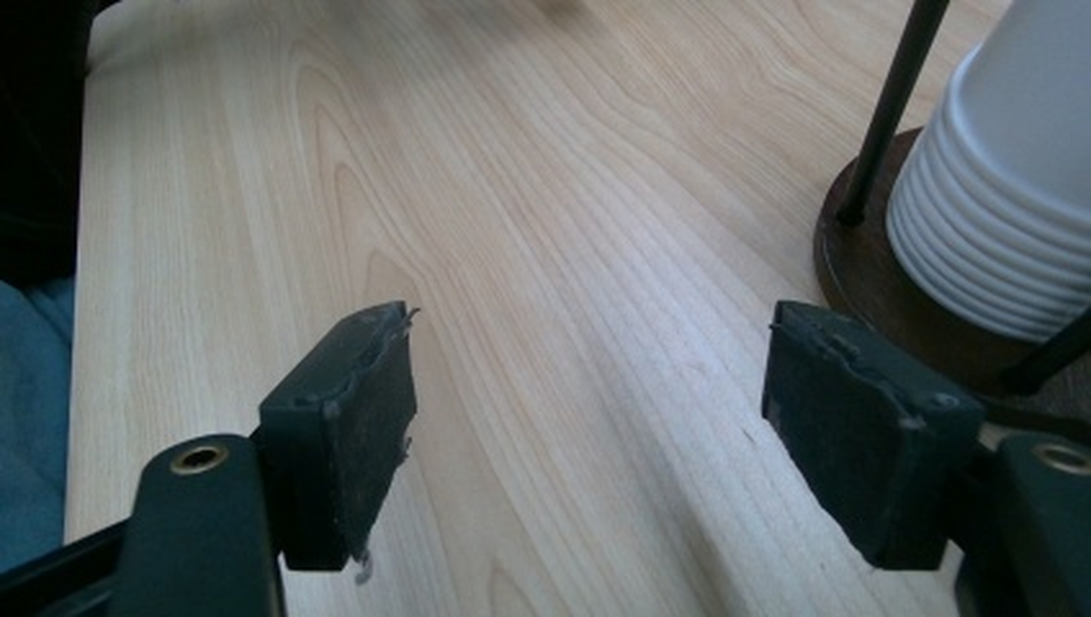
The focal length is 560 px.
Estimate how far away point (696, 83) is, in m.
0.24
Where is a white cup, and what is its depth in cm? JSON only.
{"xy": [989, 199], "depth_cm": 12.8}
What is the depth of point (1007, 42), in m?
0.12
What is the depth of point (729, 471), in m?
0.15
